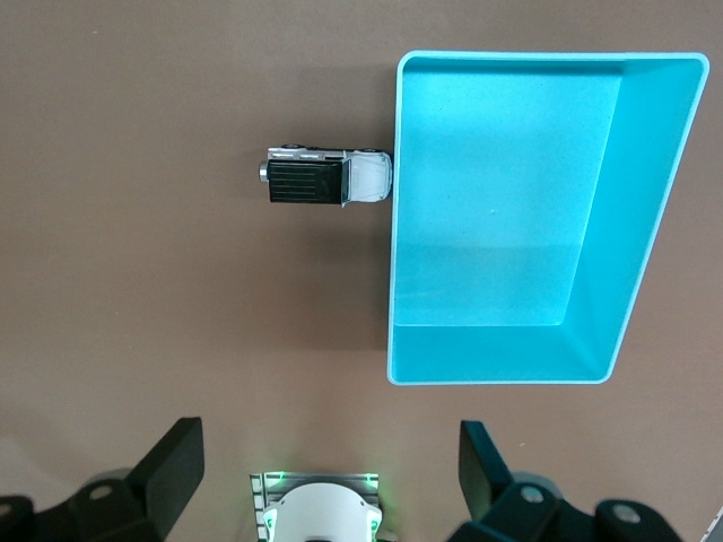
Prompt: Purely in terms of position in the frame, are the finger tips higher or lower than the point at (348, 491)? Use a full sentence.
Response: In the frame, the finger tips appear higher than the point at (348, 491).

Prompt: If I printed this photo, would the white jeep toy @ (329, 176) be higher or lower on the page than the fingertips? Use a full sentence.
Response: The white jeep toy @ (329, 176) is higher in the photo.

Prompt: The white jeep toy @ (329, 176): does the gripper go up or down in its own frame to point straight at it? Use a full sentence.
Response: In the gripper frame, pointing straight at the white jeep toy @ (329, 176) requires the gripper to move up.

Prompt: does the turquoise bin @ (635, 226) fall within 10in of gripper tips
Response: No

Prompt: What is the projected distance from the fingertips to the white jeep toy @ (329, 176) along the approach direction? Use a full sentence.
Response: The along-axis distance from the fingertips to the white jeep toy @ (329, 176) works out to 0.272m.

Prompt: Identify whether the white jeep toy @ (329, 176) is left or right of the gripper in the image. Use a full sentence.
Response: Compared with the jaws, the white jeep toy @ (329, 176) is off to the left.

